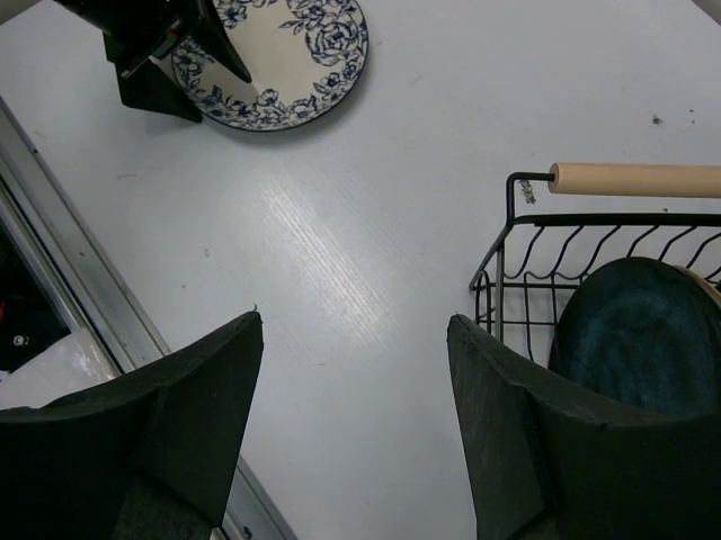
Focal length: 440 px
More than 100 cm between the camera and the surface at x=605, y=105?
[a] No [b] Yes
[a]
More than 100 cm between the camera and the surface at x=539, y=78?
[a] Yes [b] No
[b]
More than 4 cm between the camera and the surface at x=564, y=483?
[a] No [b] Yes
[b]
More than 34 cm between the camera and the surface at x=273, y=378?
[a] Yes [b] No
[a]
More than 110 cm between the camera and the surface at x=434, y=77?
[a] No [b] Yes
[a]
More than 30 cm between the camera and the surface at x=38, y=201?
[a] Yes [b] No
[a]
